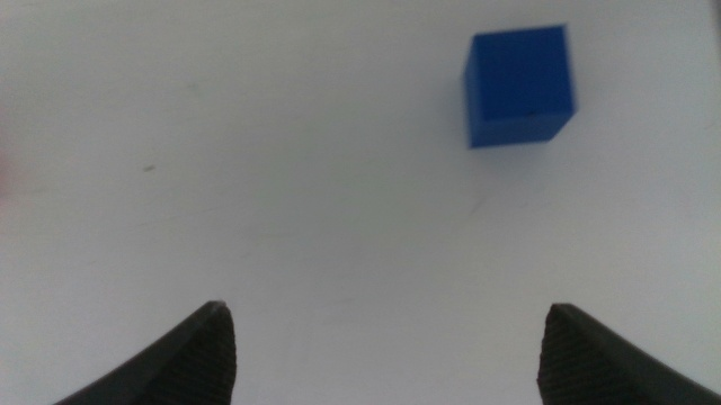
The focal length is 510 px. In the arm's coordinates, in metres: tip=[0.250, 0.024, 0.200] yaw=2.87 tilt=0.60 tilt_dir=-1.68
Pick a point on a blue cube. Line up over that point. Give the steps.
Blue cube: pixel (516, 77)
Spot straight below the gripper: (407, 329)
Offset right in the image ~ 0.062 m
Offset up in the image ~ 0.136 m
Image right, in the arm's axes = (cos(yaw), sin(yaw)) = (cos(2.87), sin(2.87)) = (-0.963, 0.268)
Image up, in the arm's axes = (-sin(yaw), cos(yaw)) = (-0.268, -0.963)
Move = offset right * image right + offset up * image up = 0.062 * (-0.963, 0.268) + 0.136 * (-0.268, -0.963) = (-0.096, -0.114) m
New position = tip + move = (0.250, 0.024) + (-0.096, -0.114) = (0.154, -0.090) m
Distance to move = sqrt((-0.096)**2 + (-0.114)**2) = 0.149 m
Lined up to begin with (within 0.02 m)? 0.149 >= 0.02, so no
